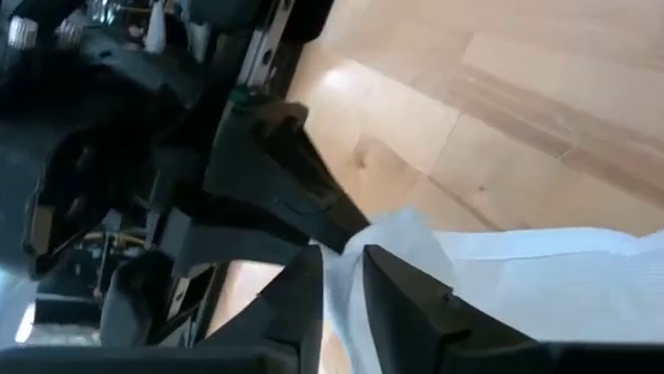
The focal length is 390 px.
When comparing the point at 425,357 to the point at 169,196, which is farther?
the point at 169,196

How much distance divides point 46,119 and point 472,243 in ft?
0.676

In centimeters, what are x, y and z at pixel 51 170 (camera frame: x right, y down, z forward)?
(-7.6, -0.5, 10.1)

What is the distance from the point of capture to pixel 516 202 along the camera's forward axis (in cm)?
20.5

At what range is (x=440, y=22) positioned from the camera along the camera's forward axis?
0.281m

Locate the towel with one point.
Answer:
(341, 289)

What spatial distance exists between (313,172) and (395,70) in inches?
7.61

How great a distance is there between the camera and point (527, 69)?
21.2cm

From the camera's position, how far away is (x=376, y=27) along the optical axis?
0.355 meters

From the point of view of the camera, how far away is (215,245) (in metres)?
0.152

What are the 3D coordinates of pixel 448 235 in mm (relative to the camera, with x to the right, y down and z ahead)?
(71, 29, 240)

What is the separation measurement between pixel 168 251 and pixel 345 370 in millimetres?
210

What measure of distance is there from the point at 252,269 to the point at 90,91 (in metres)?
0.432

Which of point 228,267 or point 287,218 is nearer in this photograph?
point 287,218

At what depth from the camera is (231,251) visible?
0.505 feet

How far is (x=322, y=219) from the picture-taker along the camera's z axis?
0.145 m

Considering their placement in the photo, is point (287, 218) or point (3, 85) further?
point (287, 218)

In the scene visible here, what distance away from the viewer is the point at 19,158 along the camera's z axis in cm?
9.7
